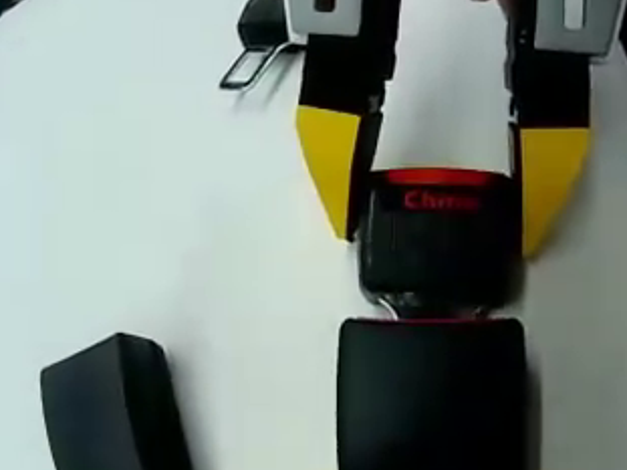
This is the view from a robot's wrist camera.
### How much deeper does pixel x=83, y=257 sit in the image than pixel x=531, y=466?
3.4 inches

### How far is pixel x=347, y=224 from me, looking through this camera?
5.8 inches

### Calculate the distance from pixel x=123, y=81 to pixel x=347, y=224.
8.1 inches

